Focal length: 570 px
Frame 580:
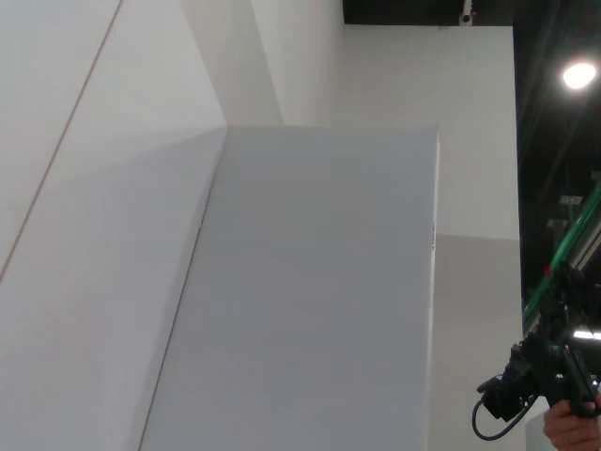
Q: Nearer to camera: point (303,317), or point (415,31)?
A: point (303,317)
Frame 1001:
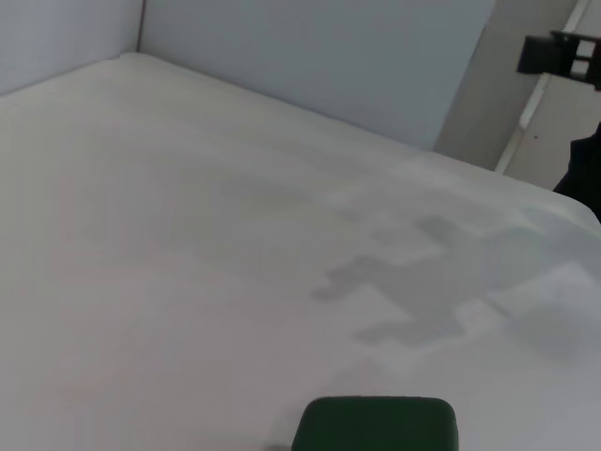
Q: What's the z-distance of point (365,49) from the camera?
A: ~66 centimeters
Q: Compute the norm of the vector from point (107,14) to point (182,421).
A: ~49 centimeters
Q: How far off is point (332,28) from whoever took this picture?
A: ~66 centimeters
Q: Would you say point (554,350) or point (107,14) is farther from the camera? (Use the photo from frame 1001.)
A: point (107,14)
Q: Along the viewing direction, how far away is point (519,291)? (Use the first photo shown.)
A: ~203 centimeters
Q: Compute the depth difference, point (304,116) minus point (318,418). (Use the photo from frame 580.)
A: ~115 centimeters
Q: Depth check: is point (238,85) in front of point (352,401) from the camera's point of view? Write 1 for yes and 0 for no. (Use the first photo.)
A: 0
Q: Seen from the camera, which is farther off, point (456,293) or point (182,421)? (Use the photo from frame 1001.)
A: point (456,293)
